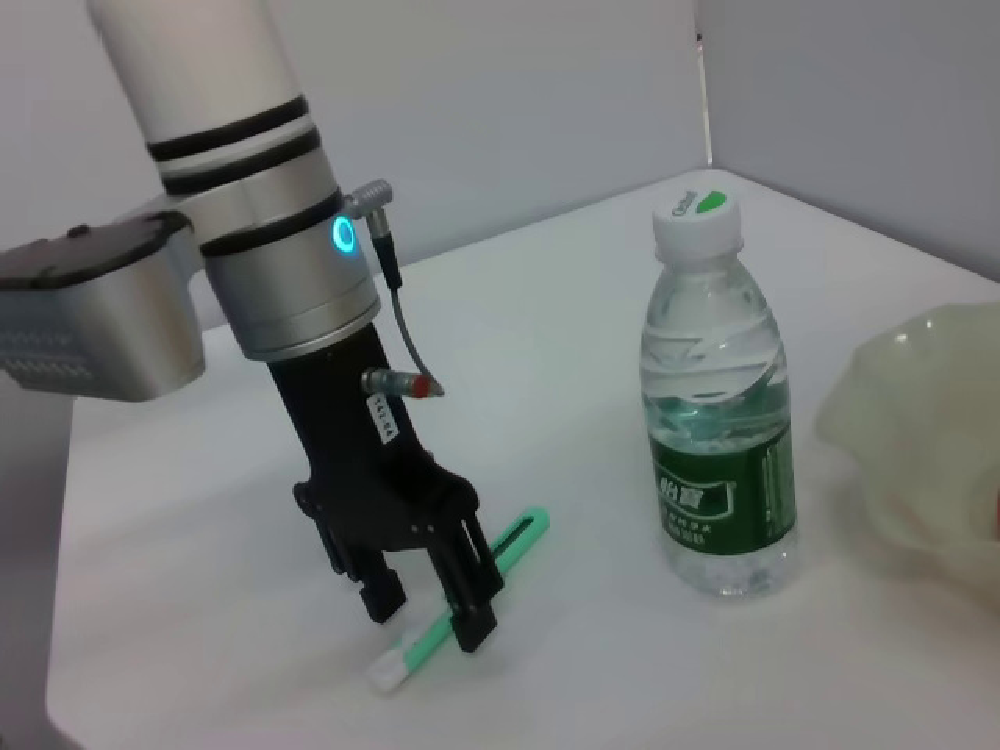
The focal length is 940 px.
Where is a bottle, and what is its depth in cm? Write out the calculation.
Position in the image: (713, 367)
Edge pixels: (644, 400), (787, 385)
Size in pixels = √((787 - 644)² + (400 - 385)²) = 144 px
Real size ≈ 5.6 cm
Distance from the camera = focal length × real size / size in pixels = 940 × 5.6 / 144 = 36.6 cm
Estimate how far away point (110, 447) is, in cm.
65.4
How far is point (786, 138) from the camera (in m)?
0.78
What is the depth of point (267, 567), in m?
0.50
